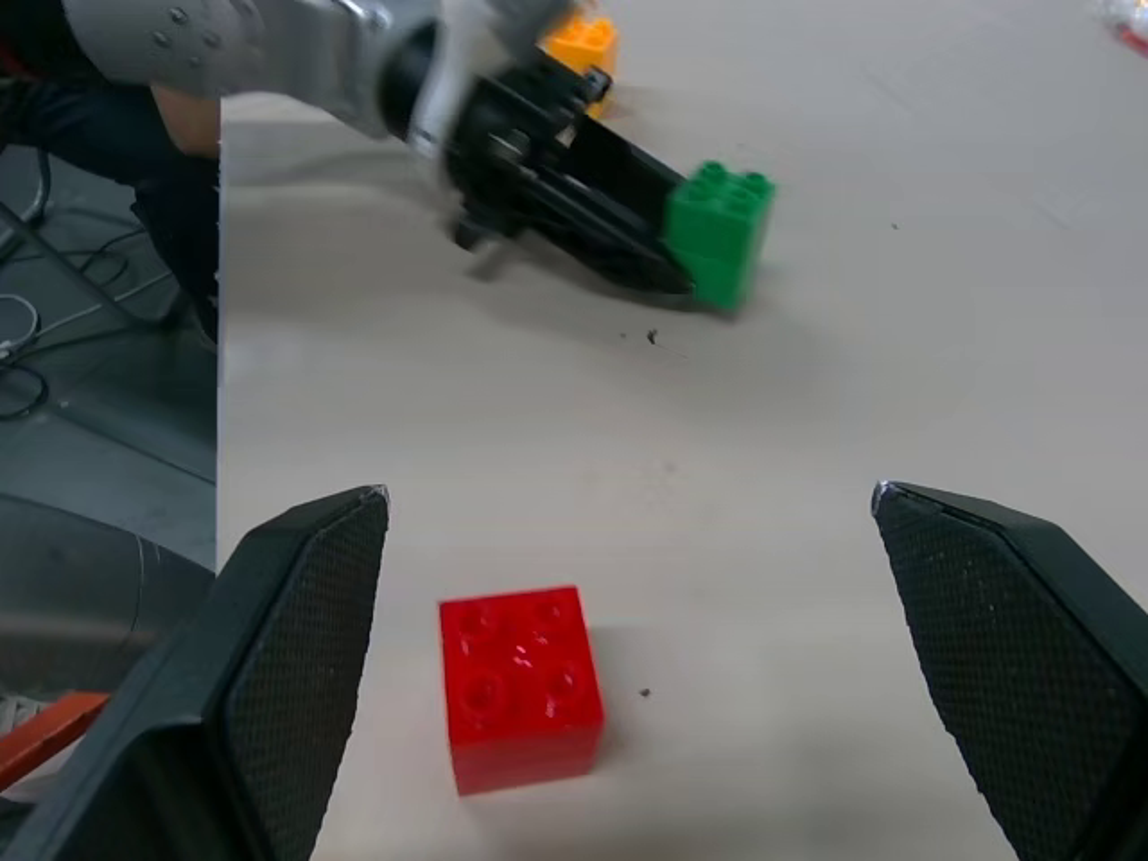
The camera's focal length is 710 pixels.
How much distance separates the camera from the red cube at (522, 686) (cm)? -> 14.0 cm
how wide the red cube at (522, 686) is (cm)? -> 3.0 cm
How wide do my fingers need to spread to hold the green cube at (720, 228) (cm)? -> 3.6 cm
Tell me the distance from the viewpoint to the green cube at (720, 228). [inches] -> 10.1 in
